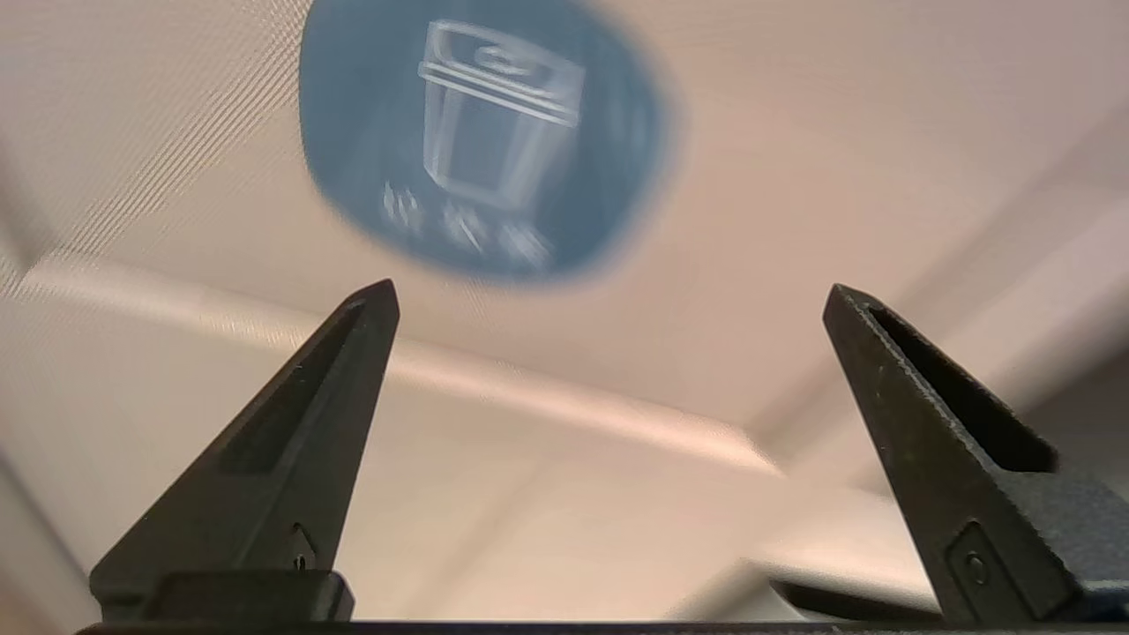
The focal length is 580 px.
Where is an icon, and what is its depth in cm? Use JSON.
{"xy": [486, 140], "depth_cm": 15.4}
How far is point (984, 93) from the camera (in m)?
0.14
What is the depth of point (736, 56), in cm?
13.5
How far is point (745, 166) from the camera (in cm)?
15.8
